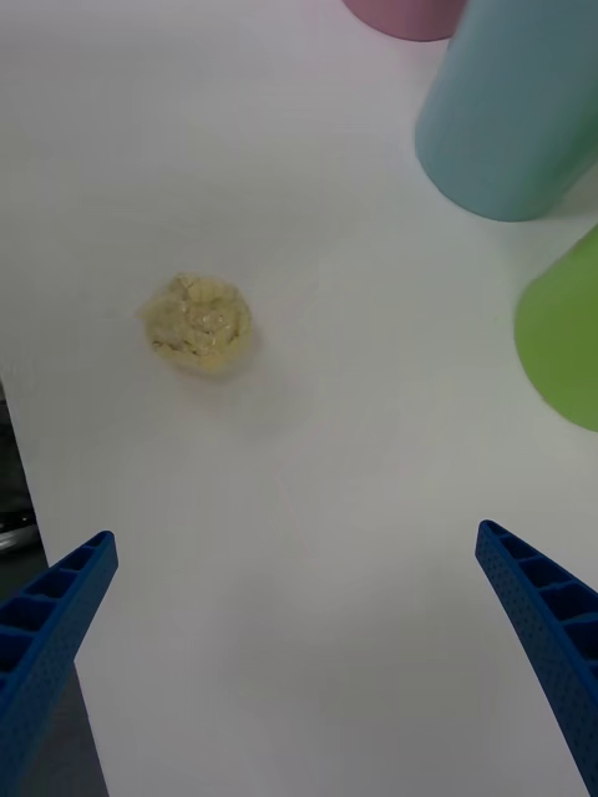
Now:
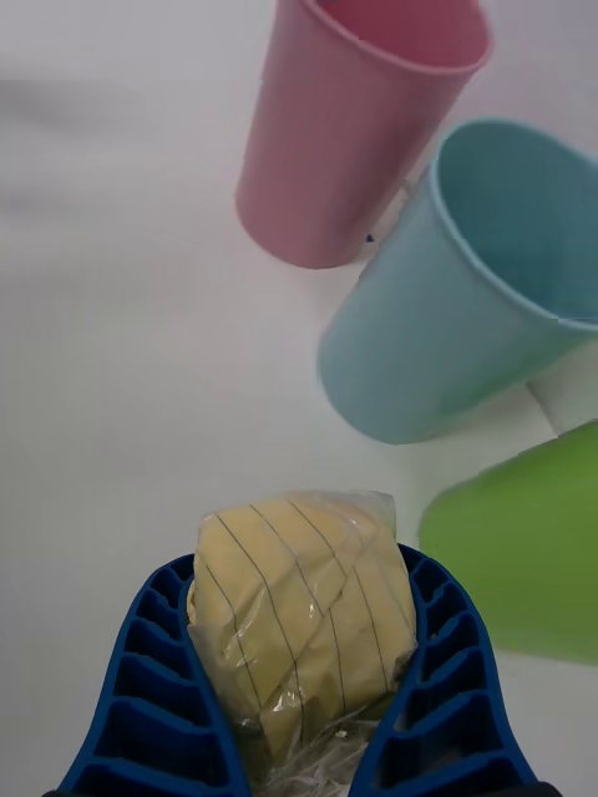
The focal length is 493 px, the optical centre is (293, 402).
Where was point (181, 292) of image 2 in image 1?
[271, 58]
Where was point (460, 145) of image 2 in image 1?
out of view
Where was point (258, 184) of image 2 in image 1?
out of view
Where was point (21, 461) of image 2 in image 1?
[118, 203]
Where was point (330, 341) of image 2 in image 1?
[430, 98]
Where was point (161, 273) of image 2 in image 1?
[251, 39]
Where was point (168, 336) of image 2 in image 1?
[258, 100]
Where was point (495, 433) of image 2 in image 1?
out of view
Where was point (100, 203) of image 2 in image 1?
out of view
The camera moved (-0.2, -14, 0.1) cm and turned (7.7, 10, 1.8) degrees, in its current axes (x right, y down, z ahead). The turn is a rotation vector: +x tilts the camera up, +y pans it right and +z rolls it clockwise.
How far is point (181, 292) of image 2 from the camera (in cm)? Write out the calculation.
Match in image 1: (271, 58)
Lens distortion: too large to triangulate
Depth by eye ≈ 45.1 cm
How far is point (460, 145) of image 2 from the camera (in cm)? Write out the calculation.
Match in image 1: out of view, so can't triangulate
Depth by eye ≈ 32.4 cm
